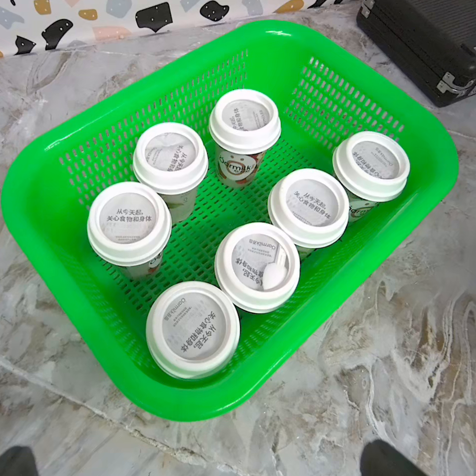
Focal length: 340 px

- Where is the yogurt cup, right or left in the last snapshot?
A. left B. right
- A
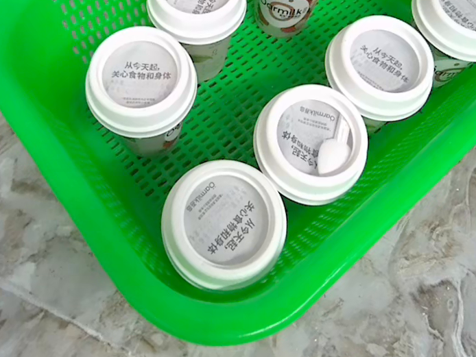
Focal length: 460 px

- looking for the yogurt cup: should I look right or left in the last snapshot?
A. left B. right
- A
